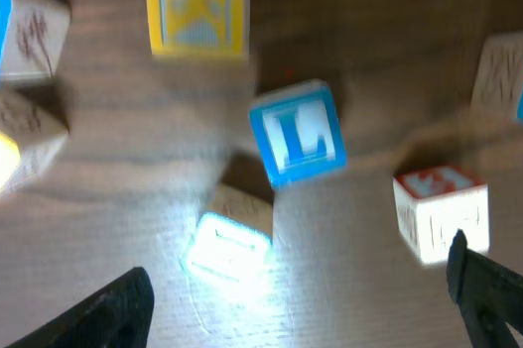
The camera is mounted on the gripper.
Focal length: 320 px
Measured horizontally, which is nearer the right border of the photo: the yellow-faced cube near (x=198, y=19) or the block near (x=293, y=113)?
The block.
Which way do you tap the yellow-faced cube near (x=198, y=19), right or left in this view, to close the gap between it and the block near (x=293, y=113)?
Right.
